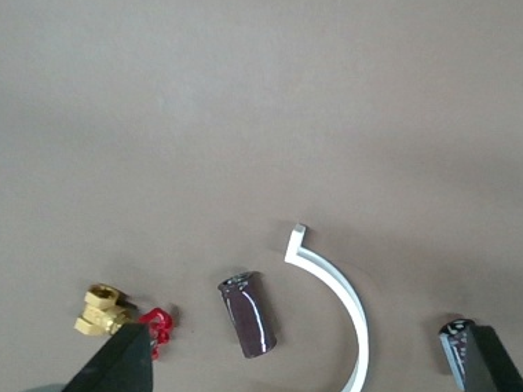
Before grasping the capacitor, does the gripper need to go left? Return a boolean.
True
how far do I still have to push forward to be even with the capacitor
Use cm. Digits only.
24.8
